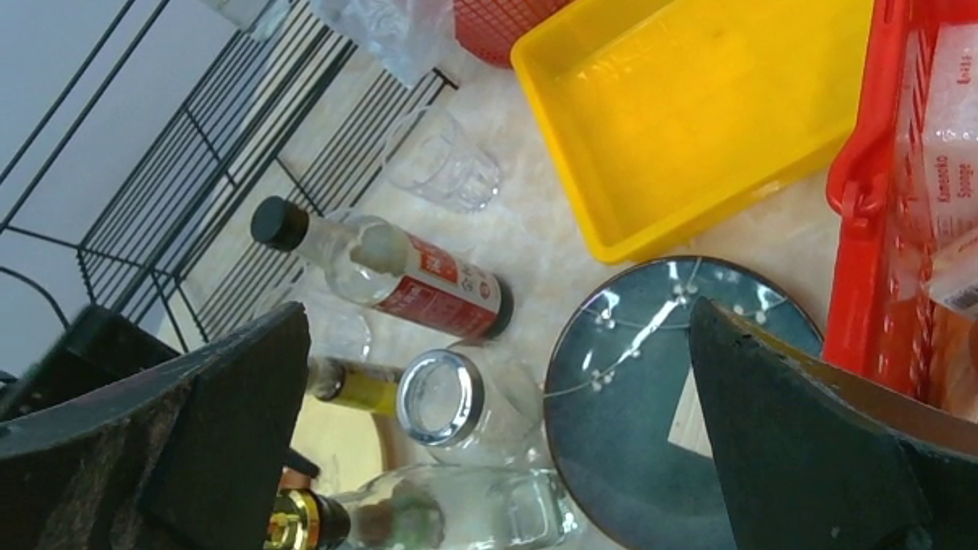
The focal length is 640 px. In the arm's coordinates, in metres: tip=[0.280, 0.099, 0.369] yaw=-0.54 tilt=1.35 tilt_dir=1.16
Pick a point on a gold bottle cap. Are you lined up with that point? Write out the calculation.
Gold bottle cap: at (293, 534)
Going straight down, the gripper lands at: (762, 453)
Offset right in the image ≈ -0.162 m
Offset up in the image ≈ -0.051 m
Image right, in the arm's axes = (cos(yaw), sin(yaw)) = (cos(-0.54), sin(-0.54)) = (0.858, -0.514)
Image up, in the arm's axes = (-sin(yaw), cos(yaw)) = (0.514, 0.858)
Move = offset right × image right + offset up × image up = -0.162 × (0.858, -0.514) + (-0.051) × (0.514, 0.858) = (-0.165, 0.040) m
Target = tip + move = (0.280, 0.099) + (-0.165, 0.040) = (0.115, 0.139) m
Length of the move = √((-0.165)² + 0.040²) = 0.170 m
Lined up (within 0.02 m)? 0.170 ≥ 0.02, so no
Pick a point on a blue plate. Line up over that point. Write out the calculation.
Blue plate: at (649, 490)
Going straight down, the gripper lands at: (762, 453)
Offset right in the image ≈ -0.079 m
Offset up in the image ≈ -0.023 m
Image right, in the arm's axes = (cos(yaw), sin(yaw)) = (cos(-0.54), sin(-0.54)) = (0.858, -0.514)
Image up, in the arm's axes = (-sin(yaw), cos(yaw)) = (0.514, 0.858)
Move = offset right × image right + offset up × image up = -0.079 × (0.858, -0.514) + (-0.023) × (0.514, 0.858) = (-0.080, 0.021) m
Target = tip + move = (0.280, 0.099) + (-0.080, 0.021) = (0.200, 0.120) m
Length of the move = √((-0.080)² + 0.021²) = 0.083 m
Lined up before moving (within 0.02 m)? 0.083 ≥ 0.02, so no
